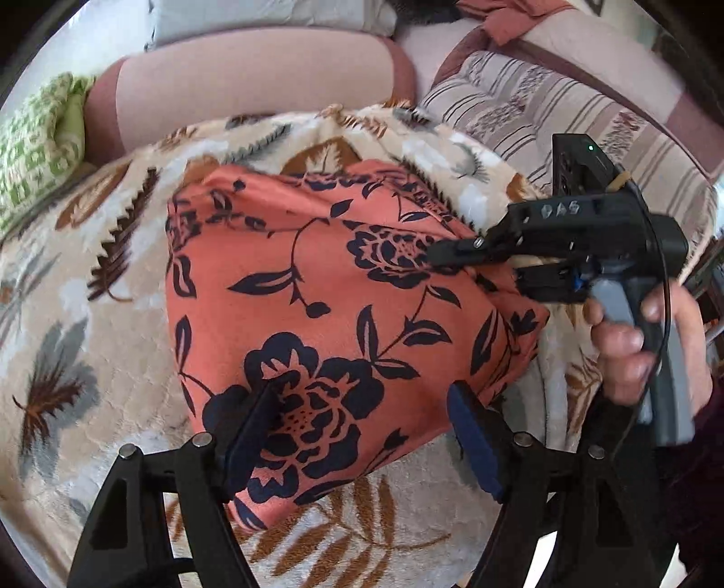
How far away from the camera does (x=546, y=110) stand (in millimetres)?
386

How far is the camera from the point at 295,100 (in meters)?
0.451

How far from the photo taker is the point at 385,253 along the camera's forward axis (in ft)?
0.570

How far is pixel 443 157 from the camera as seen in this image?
0.386 metres

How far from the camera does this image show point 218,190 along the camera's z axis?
0.637 feet

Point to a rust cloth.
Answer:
(511, 22)

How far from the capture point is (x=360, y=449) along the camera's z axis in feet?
0.369

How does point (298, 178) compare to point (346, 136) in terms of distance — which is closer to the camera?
point (298, 178)

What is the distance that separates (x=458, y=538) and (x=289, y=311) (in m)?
0.184

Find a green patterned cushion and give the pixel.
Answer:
(35, 149)

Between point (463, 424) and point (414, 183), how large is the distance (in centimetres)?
22.7

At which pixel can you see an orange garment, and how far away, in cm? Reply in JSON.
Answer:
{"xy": [316, 289], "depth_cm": 14.8}

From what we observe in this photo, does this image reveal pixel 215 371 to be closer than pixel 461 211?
Yes

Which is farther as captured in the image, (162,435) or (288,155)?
(288,155)

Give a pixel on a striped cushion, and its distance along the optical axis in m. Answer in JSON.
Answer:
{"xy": [543, 118], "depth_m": 0.398}

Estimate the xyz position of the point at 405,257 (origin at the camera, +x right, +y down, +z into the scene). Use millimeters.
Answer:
(28, -34, 175)

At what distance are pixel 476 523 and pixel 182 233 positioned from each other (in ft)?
0.939

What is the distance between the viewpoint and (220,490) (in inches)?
2.27

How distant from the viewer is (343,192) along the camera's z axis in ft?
0.706

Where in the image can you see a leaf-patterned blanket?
[91,316]

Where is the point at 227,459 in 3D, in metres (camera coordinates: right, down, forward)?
(-0.039, 0.044, 0.066)

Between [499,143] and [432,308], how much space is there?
1.770ft
